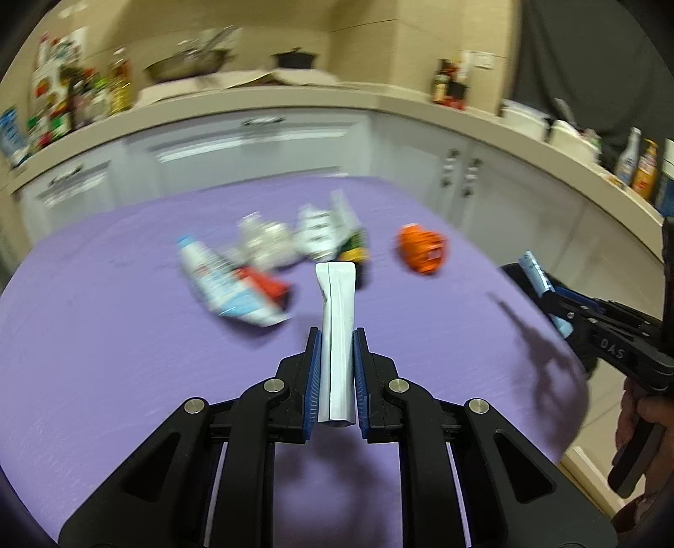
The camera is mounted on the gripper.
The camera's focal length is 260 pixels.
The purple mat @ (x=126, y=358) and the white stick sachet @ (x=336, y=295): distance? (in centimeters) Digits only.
18.4
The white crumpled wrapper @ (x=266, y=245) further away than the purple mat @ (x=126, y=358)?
Yes
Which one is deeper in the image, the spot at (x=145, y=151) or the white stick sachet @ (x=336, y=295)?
spot at (x=145, y=151)
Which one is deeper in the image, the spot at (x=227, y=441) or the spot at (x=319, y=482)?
spot at (x=319, y=482)
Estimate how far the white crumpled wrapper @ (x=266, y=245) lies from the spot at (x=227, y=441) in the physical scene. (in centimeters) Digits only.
19.8
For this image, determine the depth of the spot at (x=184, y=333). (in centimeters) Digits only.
18.2
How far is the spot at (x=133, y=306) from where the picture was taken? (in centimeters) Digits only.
19.2
